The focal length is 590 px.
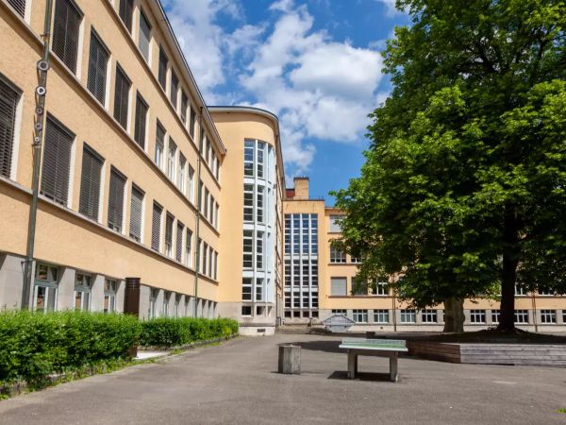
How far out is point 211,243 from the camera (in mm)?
42545

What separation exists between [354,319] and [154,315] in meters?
44.6

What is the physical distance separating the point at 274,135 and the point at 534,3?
3535 centimetres

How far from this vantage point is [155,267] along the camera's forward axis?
25.5m

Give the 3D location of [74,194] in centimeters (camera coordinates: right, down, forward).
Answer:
(-594, -52, 1668)

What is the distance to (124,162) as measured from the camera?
21122 mm

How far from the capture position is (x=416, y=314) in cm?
6536

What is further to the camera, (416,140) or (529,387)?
(416,140)

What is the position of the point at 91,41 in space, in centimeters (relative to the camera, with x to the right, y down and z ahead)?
(-593, -528, 1804)

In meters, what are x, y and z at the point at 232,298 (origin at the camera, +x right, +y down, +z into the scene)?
(-4.03, 6.88, 46.61)

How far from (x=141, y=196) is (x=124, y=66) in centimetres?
533

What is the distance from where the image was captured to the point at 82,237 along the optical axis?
56.0 ft

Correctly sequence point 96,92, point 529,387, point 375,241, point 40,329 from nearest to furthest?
point 40,329, point 529,387, point 96,92, point 375,241

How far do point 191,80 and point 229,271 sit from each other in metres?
19.0

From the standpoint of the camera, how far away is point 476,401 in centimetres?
1003

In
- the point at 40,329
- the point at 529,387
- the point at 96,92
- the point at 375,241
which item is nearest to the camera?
the point at 40,329

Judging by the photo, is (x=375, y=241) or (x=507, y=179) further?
(x=375, y=241)

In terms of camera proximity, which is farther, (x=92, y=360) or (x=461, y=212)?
(x=461, y=212)

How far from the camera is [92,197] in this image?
18293 mm

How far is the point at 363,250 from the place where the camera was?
27.1 meters

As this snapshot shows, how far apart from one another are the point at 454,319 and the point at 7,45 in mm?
34774

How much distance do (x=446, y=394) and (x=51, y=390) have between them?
7084mm

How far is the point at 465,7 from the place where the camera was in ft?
77.1
